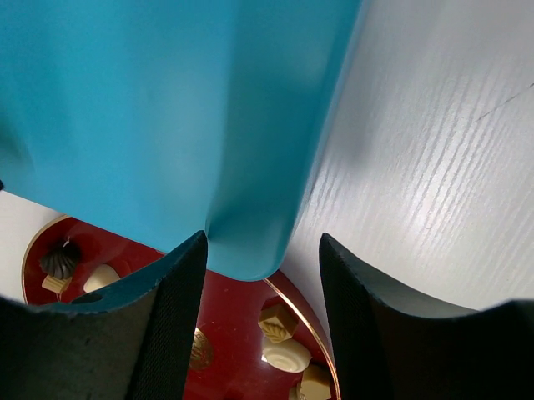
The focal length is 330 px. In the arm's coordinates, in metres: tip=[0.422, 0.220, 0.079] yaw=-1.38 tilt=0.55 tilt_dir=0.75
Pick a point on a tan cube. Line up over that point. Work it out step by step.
Tan cube: at (277, 324)
Going straight down, the gripper lands at: (262, 238)
Gap right in the image ≈ -0.006 m, ignoring height (the point only appears right of the landing spot because of the viewpoint)
Gap up in the image ≈ -0.104 m
Image right, in the arm's axes = (cos(yaw), sin(yaw)) = (cos(-1.38), sin(-1.38)) = (0.190, -0.982)
Image up, in the arm's axes = (-sin(yaw), cos(yaw)) = (0.982, 0.190)
Move = gap right × image right + gap up × image up = -0.006 × (0.190, -0.982) + (-0.104) × (0.982, 0.190) = (-0.103, -0.014) m
New position = tip + move = (0.422, 0.220) + (-0.103, -0.014) = (0.319, 0.206) m
Distance to move = √((-0.103)² + (-0.014)²) = 0.104 m
Lined up before the move (within 0.02 m)? 0.104 ≥ 0.02, so no
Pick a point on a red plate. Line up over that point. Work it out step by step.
Red plate: at (229, 370)
Going straight down, the gripper lands at: (262, 238)
Gap right in the image ≈ -0.055 m
Gap up in the image ≈ -0.188 m
Image right, in the arm's axes = (cos(yaw), sin(yaw)) = (cos(-1.38), sin(-1.38)) = (0.190, -0.982)
Image up, in the arm's axes = (-sin(yaw), cos(yaw)) = (0.982, 0.190)
Move = gap right × image right + gap up × image up = -0.055 × (0.190, -0.982) + (-0.188) × (0.982, 0.190) = (-0.195, 0.018) m
New position = tip + move = (0.422, 0.220) + (-0.195, 0.018) = (0.227, 0.238) m
Distance to move = √((-0.195)² + 0.018²) = 0.196 m
Lined up before the move (within 0.02 m)? 0.196 ≥ 0.02, so no
